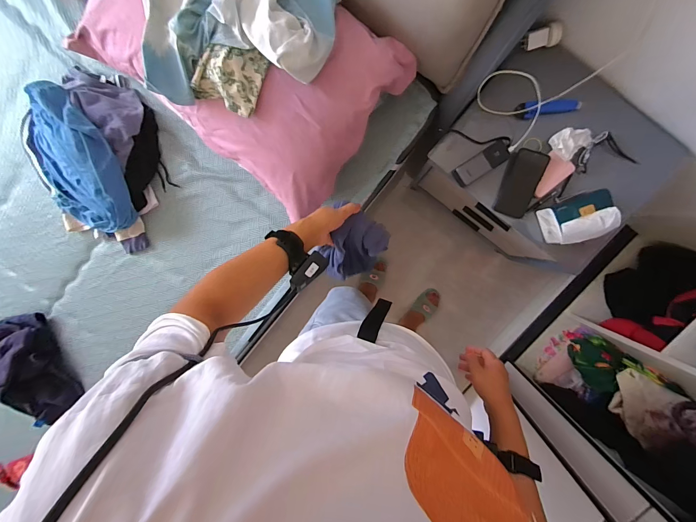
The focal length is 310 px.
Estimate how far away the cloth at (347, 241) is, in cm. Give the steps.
Edges: (379, 223), (330, 276)
Real span across the view ≈ 15.6 cm
Span in pixels = √((379 − 330)² + (276 − 223)²) = 72 px
Depth = focal length × real span / span in pixels = 310 × 15.6 / 72 = 67.2 cm
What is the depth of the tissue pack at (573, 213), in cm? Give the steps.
Edges: (541, 234), (619, 209)
Real span across the view ≈ 19.9 cm
Span in pixels = √((619 − 541)² + (234 − 209)²) = 82 px
Depth = focal length × real span / span in pixels = 310 × 19.9 / 82 = 75.2 cm
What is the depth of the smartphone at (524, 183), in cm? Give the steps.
Edges: (533, 150), (505, 215)
Real span across the view ≈ 18.4 cm
Span in pixels = √((533 − 505)² + (215 − 150)²) = 71 px
Depth = focal length × real span / span in pixels = 310 × 18.4 / 71 = 80.3 cm
